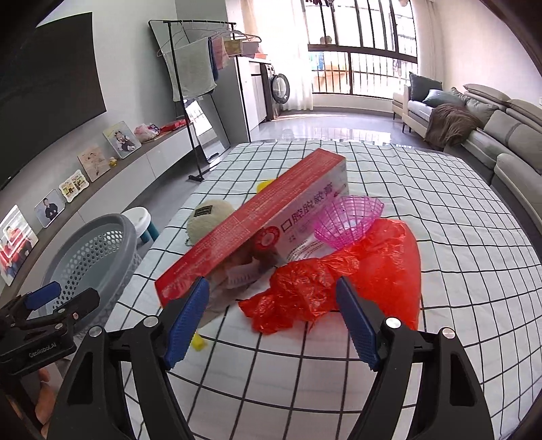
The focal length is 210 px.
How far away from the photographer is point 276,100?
249.3 centimetres

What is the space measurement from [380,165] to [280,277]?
347 mm

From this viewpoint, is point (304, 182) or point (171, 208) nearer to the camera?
point (304, 182)

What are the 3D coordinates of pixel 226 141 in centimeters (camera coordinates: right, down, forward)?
(-43.8, -85.4, 183.2)

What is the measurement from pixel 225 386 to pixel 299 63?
3.427 meters

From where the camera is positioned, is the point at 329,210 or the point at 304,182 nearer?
the point at 304,182

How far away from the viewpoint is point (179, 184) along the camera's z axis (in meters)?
1.420

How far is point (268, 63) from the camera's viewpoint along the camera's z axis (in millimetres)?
2180

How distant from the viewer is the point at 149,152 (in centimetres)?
100.3

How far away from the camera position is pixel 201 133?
61.35 inches

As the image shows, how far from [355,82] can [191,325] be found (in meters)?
3.741

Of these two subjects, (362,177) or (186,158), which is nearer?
(362,177)

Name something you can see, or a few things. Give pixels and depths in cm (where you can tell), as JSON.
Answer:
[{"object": "white stool", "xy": [139, 219], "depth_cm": 77.7}, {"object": "long red box", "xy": [251, 223], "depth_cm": 16.5}, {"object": "grey sofa", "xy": [491, 135]}, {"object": "pink mesh bowl", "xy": [349, 219]}, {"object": "crumpled red plastic bag", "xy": [314, 282], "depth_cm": 14.7}]

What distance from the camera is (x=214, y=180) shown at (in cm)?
39.3

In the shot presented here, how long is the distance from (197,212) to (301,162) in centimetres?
14.2

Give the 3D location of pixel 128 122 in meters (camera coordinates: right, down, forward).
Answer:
(-0.994, -0.754, 1.037)

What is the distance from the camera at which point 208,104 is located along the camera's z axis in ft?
5.177

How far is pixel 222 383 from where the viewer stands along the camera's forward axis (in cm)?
13.5
